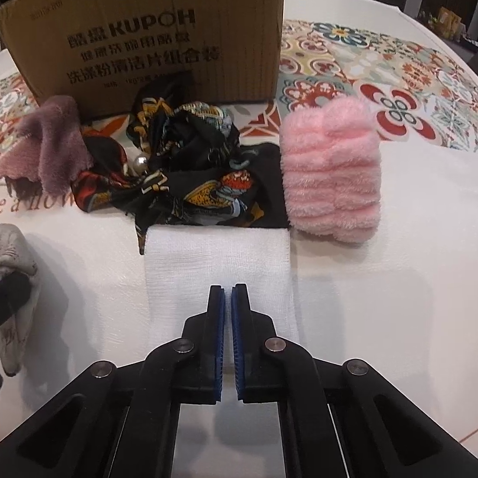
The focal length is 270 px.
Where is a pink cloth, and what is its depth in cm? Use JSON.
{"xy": [329, 146], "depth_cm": 12.5}
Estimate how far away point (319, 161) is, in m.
0.128
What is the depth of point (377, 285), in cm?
15.0
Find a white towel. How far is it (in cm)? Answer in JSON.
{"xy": [187, 259], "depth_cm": 14.5}
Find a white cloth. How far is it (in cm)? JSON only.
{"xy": [11, 255], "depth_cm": 11.4}
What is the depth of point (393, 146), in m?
0.203
